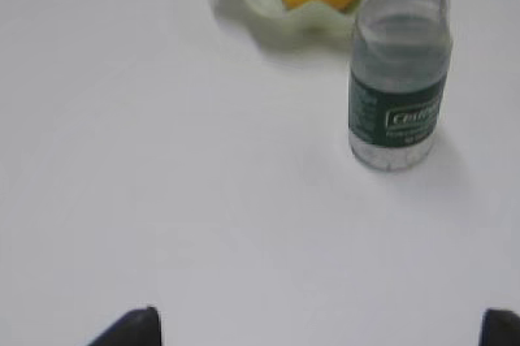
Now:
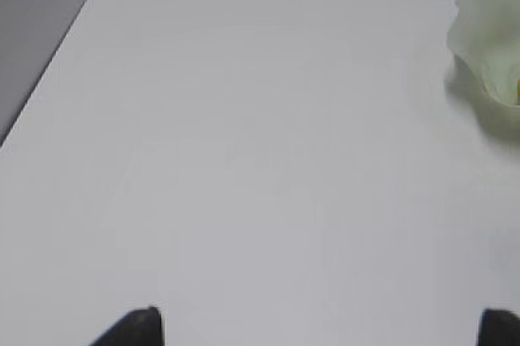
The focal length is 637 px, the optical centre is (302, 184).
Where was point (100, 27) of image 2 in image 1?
out of view
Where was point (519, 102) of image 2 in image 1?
[285, 9]
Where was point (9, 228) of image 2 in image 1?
out of view
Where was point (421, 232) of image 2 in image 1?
[225, 165]
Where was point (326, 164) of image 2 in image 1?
[109, 124]
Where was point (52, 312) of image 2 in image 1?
out of view
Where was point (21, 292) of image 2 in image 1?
out of view
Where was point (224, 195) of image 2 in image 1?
[1, 191]
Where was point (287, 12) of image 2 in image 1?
out of view
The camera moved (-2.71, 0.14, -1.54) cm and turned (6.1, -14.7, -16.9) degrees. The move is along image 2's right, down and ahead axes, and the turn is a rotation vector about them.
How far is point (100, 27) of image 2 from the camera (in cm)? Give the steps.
Same point in image 1: out of view, so can't triangulate
Depth ≈ 63.4 cm
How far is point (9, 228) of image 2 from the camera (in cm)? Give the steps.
Same point in image 1: out of view, so can't triangulate
Depth ≈ 45.5 cm
